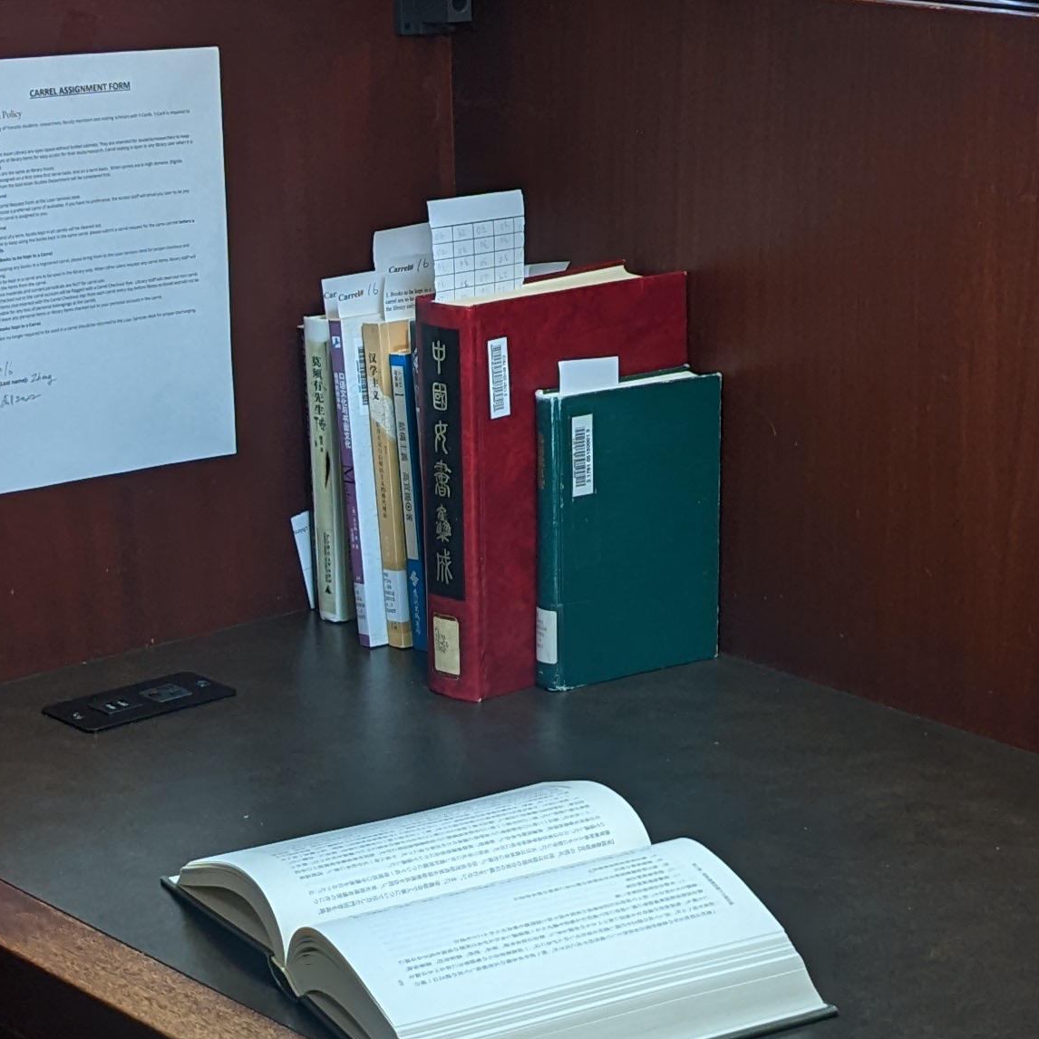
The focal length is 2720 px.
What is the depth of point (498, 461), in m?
1.707
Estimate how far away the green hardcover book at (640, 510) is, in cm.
172.8
